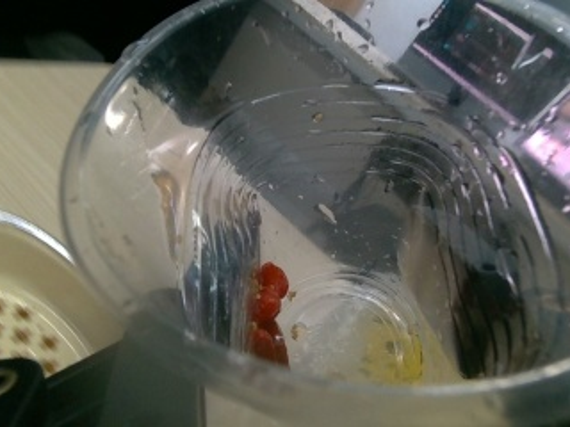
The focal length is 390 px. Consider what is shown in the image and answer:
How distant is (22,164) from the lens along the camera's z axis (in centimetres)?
36.9

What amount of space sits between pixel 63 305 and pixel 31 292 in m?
0.015

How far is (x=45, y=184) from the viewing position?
14.48 inches

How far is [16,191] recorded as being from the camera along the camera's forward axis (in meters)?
0.346

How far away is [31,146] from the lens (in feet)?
1.275

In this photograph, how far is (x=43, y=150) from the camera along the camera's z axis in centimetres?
39.4

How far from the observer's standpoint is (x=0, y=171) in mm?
351

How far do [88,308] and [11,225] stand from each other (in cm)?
5.1

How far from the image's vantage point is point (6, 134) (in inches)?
15.05

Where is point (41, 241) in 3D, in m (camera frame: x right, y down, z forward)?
(-0.111, 0.013, 0.181)

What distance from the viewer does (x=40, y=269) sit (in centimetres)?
18.4

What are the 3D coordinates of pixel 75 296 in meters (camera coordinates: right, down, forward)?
(-0.099, 0.039, 0.186)

